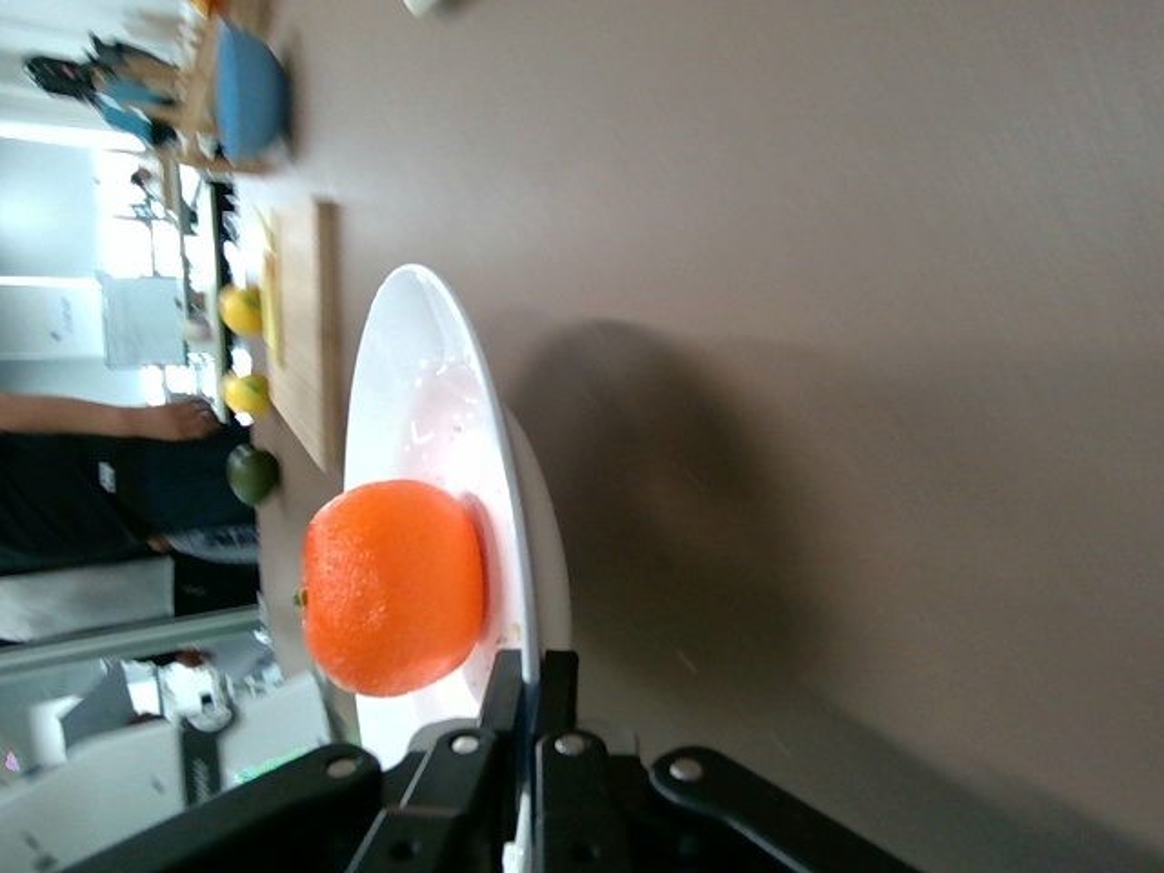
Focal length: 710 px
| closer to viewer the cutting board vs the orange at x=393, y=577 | orange |
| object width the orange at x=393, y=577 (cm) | 5 |
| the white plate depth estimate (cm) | 27 |
